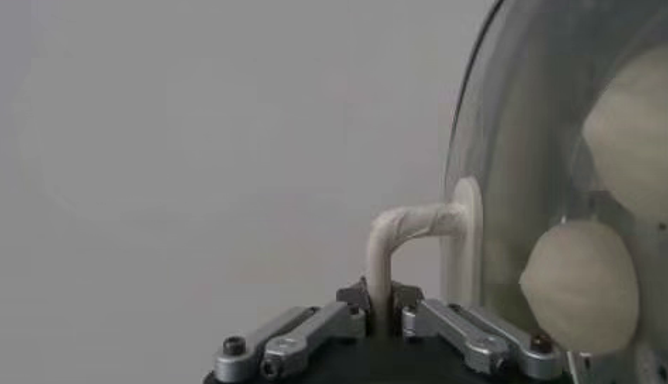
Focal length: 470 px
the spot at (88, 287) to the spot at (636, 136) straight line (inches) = 19.4
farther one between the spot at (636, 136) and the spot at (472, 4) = spot at (472, 4)
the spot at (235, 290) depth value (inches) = 19.1
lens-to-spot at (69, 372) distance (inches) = 19.2
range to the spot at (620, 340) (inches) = 9.5
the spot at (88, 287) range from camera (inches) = 18.9
